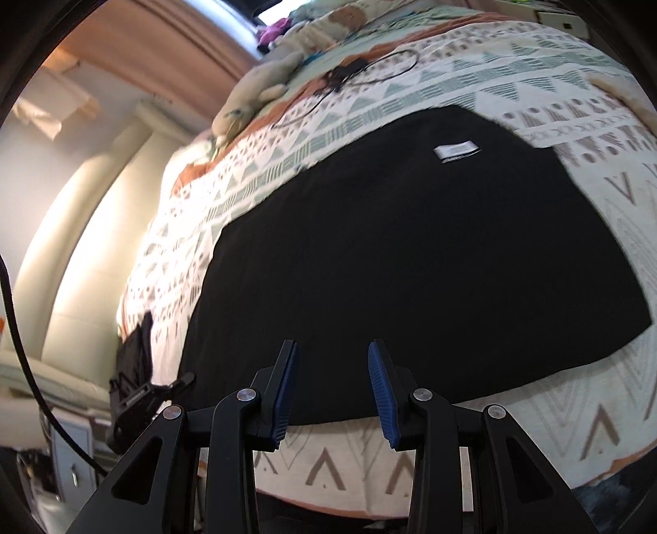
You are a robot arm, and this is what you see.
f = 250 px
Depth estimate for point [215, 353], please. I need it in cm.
approximately 30.2 cm
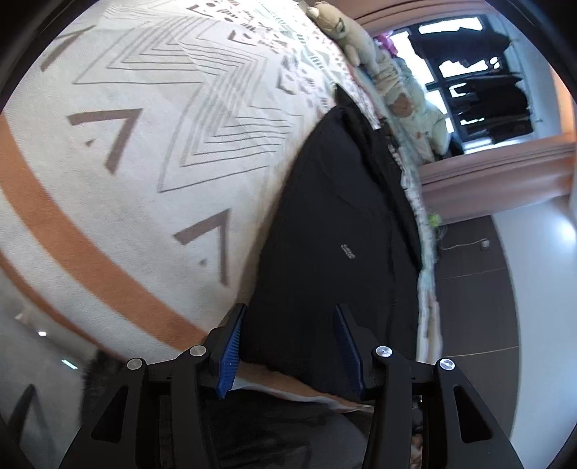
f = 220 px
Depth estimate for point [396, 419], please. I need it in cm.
approximately 4.1 cm
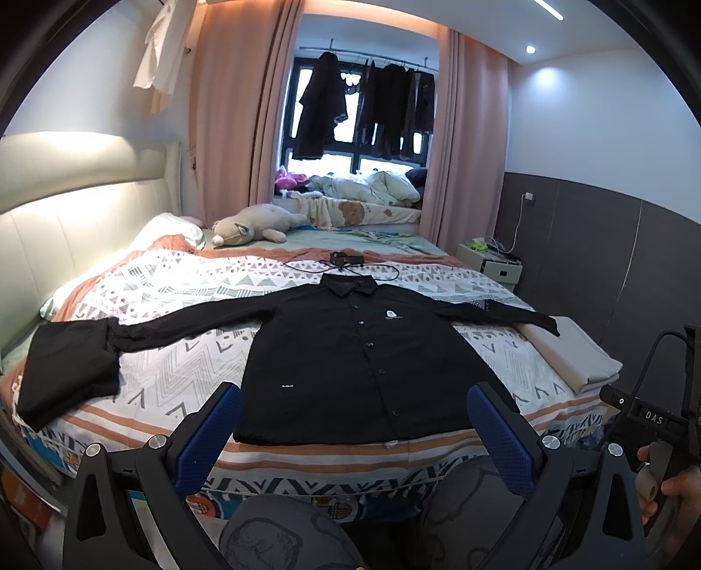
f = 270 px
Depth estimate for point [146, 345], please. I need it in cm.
approximately 45.4 cm
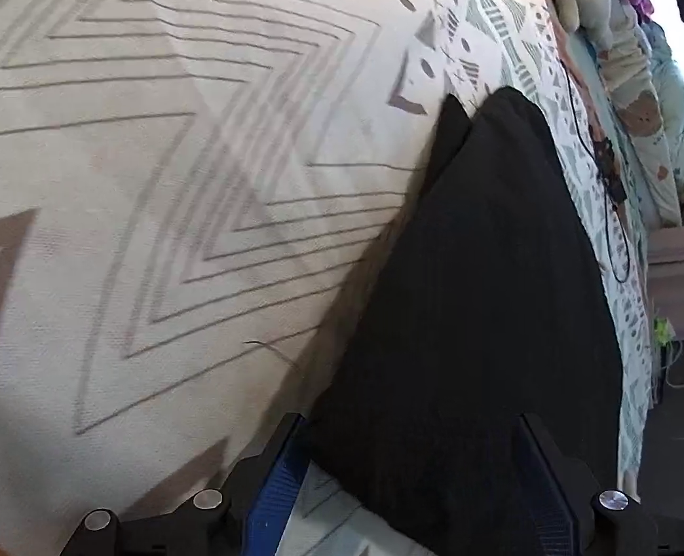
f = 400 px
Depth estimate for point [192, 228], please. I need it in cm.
approximately 10.8 cm
